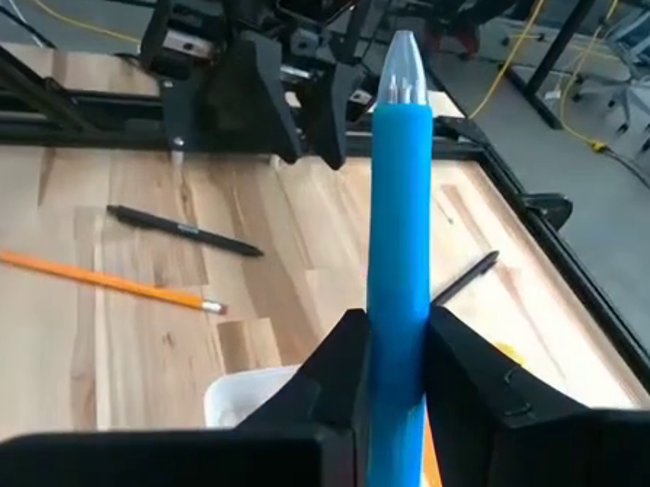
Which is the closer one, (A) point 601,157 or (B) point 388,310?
(B) point 388,310

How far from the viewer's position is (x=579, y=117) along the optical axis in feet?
10.648

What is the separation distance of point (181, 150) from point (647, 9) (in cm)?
320.6

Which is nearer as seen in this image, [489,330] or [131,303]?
[131,303]

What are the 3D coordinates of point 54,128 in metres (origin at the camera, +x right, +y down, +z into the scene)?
(-0.259, -0.110, 0.461)

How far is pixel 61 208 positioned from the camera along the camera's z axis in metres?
0.419

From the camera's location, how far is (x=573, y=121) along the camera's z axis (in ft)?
10.407

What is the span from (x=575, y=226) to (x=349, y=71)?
91.05 inches

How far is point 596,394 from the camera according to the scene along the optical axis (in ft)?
1.436

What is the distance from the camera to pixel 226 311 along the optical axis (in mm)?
393

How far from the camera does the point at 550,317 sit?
1.620 feet

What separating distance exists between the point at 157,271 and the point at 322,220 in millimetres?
176

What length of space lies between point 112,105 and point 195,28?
0.879ft

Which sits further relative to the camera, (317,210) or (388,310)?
(317,210)

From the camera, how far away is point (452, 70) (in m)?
3.152

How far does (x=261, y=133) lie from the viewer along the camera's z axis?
30.0 centimetres

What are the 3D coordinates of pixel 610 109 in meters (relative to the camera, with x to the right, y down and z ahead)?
(2.216, -1.040, 3.534)

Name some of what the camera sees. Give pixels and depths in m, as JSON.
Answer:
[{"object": "blue pen", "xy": [397, 231], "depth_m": 0.095}]
